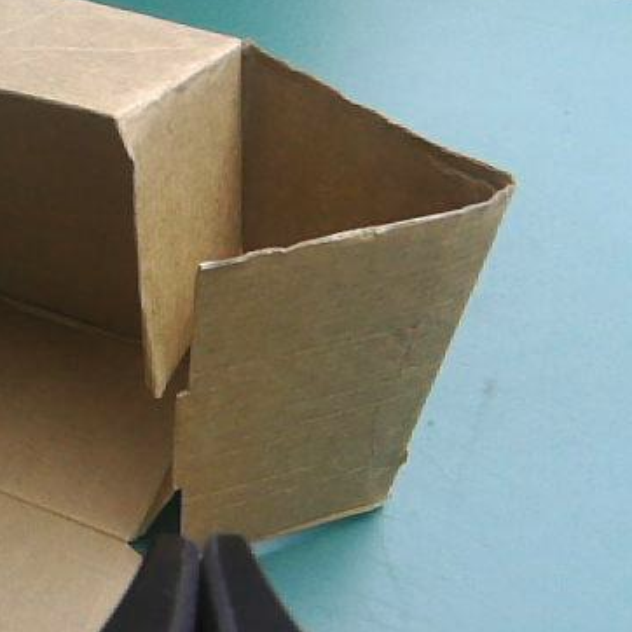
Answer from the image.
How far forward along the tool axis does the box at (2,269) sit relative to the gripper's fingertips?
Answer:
~0.323 metres
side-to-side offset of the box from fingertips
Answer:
Left 0.096 metres
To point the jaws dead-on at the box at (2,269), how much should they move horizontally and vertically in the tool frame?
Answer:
Left 0.096 metres, down 0.034 metres
